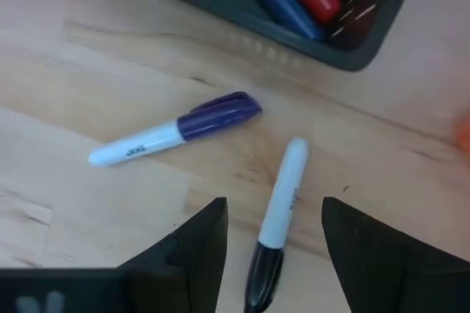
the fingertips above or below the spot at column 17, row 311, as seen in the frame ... Above
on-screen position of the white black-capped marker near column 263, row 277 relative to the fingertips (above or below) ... Below
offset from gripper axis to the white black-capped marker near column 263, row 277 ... Left 0.1 inches and down 1.7 inches
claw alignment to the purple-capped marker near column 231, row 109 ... Left 0.7 inches and up 1.2 inches
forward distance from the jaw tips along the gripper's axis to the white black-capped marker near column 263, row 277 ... 0.3 inches
